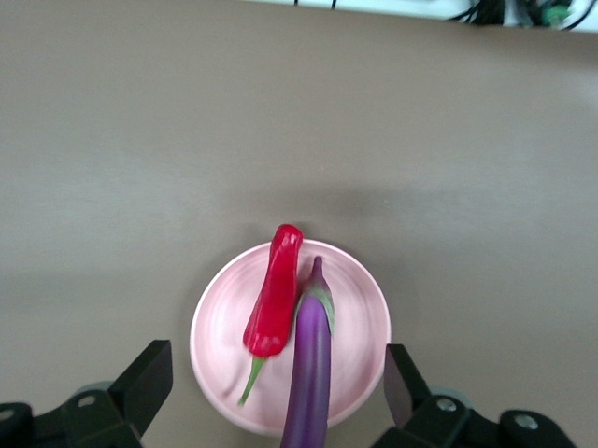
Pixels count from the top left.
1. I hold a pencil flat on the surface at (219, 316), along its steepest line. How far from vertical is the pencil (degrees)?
75°
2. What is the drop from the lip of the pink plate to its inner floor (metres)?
0.019 metres
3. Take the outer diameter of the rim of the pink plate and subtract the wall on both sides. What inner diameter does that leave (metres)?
0.190 metres
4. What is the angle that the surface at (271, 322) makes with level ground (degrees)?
9°
